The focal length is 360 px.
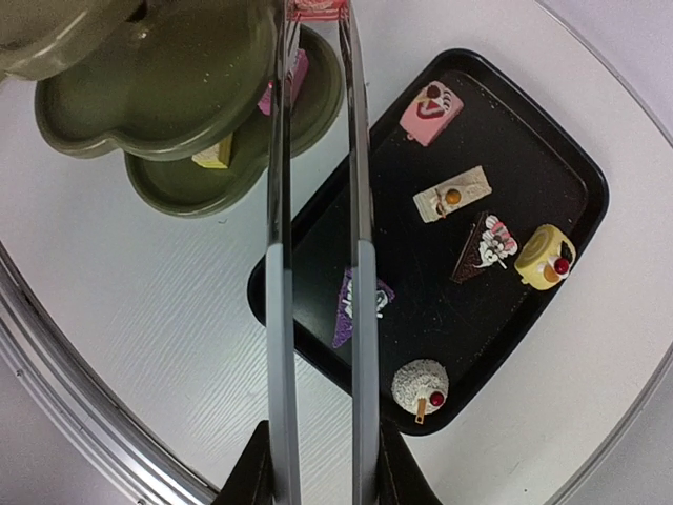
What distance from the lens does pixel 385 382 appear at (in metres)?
0.339

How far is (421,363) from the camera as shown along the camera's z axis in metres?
0.327

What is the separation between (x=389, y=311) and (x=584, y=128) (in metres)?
0.307

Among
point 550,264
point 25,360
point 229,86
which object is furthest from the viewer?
point 25,360

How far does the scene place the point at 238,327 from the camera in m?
0.348

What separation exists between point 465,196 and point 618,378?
1.014 feet

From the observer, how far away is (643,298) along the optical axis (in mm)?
322

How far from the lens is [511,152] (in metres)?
0.331

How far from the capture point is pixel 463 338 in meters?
0.335

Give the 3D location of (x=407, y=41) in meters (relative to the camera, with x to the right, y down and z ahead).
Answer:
(0.084, -0.227, 0.337)

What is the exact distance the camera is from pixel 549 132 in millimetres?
317

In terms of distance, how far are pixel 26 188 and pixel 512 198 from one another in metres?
0.595

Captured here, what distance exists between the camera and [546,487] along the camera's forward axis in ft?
1.081

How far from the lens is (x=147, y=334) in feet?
1.163

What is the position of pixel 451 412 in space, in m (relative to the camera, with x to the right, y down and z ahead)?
(0.119, 0.155, 0.315)

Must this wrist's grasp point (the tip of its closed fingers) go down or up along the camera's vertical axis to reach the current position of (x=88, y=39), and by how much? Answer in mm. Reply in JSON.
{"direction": "up", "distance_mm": 135}

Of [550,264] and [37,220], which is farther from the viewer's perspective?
[37,220]

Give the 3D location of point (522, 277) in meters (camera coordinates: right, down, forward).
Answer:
(0.196, 0.024, 0.331)

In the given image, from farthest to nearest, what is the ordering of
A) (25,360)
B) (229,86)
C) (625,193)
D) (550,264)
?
(25,360), (625,193), (550,264), (229,86)

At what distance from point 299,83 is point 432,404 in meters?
0.330

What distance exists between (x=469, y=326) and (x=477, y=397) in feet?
0.259

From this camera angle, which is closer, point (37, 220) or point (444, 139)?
point (444, 139)

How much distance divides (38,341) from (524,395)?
1.940 ft

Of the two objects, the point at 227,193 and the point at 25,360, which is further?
the point at 25,360

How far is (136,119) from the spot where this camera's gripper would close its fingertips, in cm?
23.4

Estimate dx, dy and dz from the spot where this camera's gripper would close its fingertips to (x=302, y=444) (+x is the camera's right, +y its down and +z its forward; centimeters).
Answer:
(-2.8, 15.0, 25.2)

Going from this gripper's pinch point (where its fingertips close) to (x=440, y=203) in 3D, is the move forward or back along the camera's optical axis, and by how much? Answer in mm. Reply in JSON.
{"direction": "forward", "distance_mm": 204}
